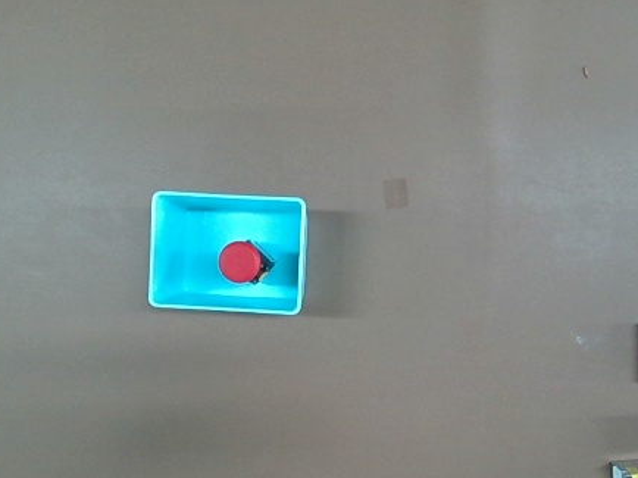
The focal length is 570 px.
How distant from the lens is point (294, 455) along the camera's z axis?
58.6 centimetres

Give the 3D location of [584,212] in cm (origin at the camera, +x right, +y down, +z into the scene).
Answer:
(27.0, -2.7, 56.5)

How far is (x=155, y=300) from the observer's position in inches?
21.07

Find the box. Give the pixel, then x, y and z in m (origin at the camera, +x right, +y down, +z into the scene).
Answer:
[181, 252], at (-0.138, 0.014, 0.590)

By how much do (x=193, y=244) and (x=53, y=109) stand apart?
0.205 meters

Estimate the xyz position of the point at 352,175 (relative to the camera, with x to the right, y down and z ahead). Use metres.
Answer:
(0.035, -0.064, 0.592)

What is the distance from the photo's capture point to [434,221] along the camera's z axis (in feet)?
1.906

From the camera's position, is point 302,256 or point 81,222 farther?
point 81,222

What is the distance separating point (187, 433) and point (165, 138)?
1.013 feet

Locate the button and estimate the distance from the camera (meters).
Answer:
(238,264), 0.520 meters

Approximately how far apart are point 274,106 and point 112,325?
0.285m

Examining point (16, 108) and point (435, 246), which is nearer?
point (435, 246)

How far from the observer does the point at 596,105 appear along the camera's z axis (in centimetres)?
56.7

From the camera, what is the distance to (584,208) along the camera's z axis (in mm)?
565

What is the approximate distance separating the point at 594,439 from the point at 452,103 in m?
0.376

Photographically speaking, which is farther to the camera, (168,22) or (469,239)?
(168,22)

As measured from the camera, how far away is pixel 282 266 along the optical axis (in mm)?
593

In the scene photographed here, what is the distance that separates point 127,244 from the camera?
2.012 feet

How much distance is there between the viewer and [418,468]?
1.875 feet
